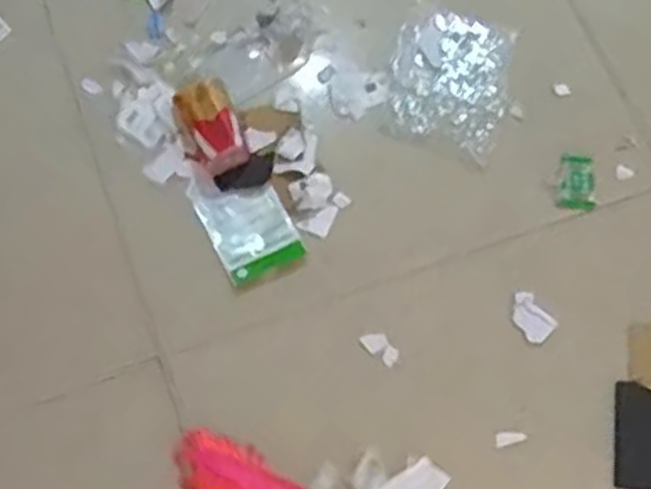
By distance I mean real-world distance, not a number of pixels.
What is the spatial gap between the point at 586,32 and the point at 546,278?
0.405 meters

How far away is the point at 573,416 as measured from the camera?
1171mm

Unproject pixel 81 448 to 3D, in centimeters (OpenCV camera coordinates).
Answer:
(-34.7, 28.9, 118.4)

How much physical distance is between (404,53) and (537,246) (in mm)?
354

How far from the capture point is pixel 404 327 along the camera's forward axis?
120.0cm

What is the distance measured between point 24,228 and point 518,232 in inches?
28.16

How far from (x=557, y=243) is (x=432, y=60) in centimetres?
33.1

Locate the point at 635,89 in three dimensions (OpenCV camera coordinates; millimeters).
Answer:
(459, -230, 1354)

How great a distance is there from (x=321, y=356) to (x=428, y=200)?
272 millimetres

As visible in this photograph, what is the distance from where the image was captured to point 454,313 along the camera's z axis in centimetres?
120.5

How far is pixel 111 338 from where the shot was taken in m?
1.214

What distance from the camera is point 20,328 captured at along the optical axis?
1.217m

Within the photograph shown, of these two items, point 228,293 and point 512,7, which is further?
point 512,7

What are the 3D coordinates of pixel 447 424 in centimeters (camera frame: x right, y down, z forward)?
(16.1, 24.0, 116.2)

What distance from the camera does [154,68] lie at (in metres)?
1.300

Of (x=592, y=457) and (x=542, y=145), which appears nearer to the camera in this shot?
(x=592, y=457)

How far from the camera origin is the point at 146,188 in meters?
1.242

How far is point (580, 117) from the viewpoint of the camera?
4.355 ft

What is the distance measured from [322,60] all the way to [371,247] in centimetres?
30.8

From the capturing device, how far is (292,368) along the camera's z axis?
3.935ft
